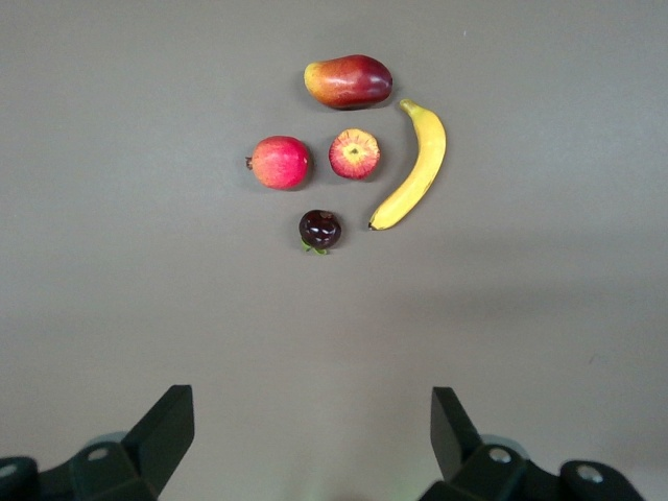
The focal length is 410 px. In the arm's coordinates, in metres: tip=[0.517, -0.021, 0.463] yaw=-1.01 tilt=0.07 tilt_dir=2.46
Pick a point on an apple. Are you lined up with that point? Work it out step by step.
Apple: at (355, 153)
Spot straight below the gripper: (351, 261)
Error right in the image ≈ 0.011 m
Error up in the image ≈ 0.155 m
Image right, in the arm's axes = (cos(yaw), sin(yaw)) = (cos(-1.01), sin(-1.01)) = (0.532, -0.847)
Image up, in the arm's axes = (-sin(yaw), cos(yaw)) = (0.847, 0.532)
Move = error right · image right + error up · image up = 0.011 · (0.532, -0.847) + 0.155 · (0.847, 0.532) = (0.137, 0.073) m
Target = tip + move = (0.517, -0.021) + (0.137, 0.073) = (0.654, 0.052) m
Length of the move = √(0.137² + 0.073²) = 0.155 m
Lined up (within 0.02 m)? 0.155 ≥ 0.02, so no
